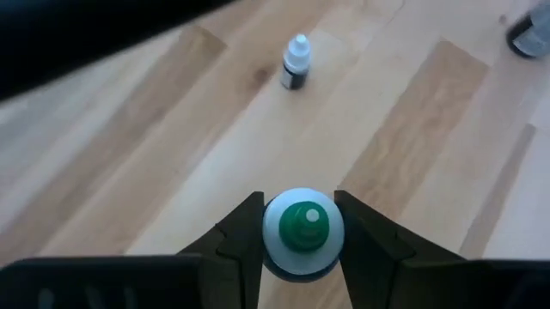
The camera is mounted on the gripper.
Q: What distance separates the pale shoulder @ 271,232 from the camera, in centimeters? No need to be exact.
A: The depth is 9 cm.
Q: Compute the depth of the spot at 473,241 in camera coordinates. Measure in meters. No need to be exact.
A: About 0.20 m.
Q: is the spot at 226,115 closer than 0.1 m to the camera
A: no
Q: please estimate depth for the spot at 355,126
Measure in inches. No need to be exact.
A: I'd say 8 in.
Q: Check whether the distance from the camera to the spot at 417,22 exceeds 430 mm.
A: no
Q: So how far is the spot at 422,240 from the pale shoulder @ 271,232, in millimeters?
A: Around 42 mm.
